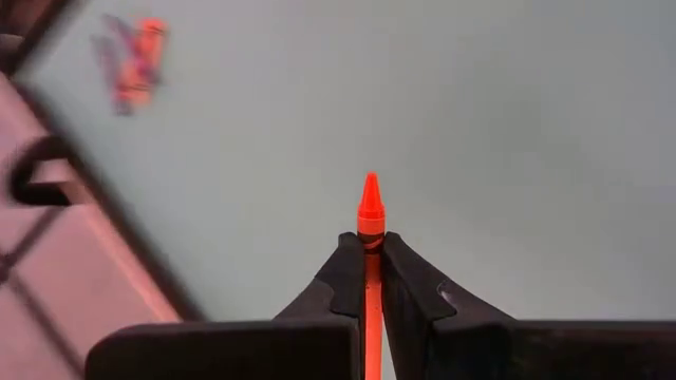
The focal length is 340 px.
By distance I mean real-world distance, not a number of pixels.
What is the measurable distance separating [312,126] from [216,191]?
114 millimetres

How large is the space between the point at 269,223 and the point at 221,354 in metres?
0.285

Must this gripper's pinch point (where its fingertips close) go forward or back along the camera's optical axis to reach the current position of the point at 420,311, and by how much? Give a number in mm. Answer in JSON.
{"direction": "back", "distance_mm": 47}

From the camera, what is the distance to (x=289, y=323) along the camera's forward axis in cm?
3.6

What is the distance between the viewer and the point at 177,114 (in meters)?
0.341

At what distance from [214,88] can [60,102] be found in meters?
0.208

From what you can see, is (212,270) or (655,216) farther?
(212,270)

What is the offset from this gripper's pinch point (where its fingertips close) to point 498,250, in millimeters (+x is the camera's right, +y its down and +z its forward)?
(114, 26, 161)

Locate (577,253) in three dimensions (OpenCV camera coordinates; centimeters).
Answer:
(17.8, 4.6, 25.6)

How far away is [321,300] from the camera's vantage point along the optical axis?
0.065 metres

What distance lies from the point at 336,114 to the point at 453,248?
149mm

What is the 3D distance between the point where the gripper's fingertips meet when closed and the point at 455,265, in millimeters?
193

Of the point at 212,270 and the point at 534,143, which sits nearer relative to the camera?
the point at 534,143

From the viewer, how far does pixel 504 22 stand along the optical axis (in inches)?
10.02

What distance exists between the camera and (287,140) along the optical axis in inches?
12.10

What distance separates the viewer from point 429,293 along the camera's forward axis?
0.067 m

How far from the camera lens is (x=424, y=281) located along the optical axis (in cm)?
7.4

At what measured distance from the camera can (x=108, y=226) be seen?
0.379 m

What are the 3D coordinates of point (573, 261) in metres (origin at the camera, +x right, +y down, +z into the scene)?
(0.176, 0.051, 0.257)

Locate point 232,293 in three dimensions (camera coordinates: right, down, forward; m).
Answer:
(-0.105, 0.097, 0.330)

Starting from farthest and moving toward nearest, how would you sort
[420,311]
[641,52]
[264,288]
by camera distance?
[264,288] → [641,52] → [420,311]

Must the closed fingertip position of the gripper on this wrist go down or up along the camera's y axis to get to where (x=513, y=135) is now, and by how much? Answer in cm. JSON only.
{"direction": "up", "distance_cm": 6.3}

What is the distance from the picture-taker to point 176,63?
0.342 meters

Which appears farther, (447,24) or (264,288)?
(264,288)

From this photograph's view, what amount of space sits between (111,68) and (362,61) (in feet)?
0.914

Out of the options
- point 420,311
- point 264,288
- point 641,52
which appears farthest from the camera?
point 264,288
